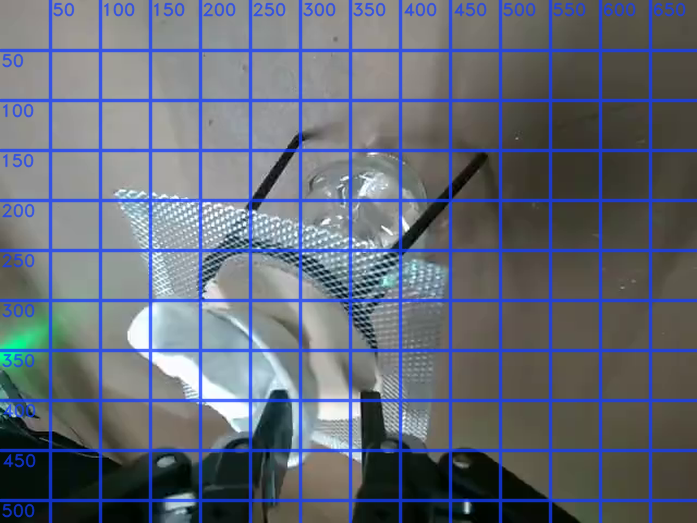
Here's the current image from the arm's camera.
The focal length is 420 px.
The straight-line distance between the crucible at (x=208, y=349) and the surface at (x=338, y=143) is 15.4 centimeters.
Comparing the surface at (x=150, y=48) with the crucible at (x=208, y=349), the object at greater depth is the surface at (x=150, y=48).
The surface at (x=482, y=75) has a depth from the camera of 20.3 centimeters.
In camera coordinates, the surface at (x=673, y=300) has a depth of 22.7 centimeters.
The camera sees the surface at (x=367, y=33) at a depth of 21.3 centimeters.
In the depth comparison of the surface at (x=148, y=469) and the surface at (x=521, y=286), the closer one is the surface at (x=148, y=469).
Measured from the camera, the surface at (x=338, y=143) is 25.4 centimeters away.
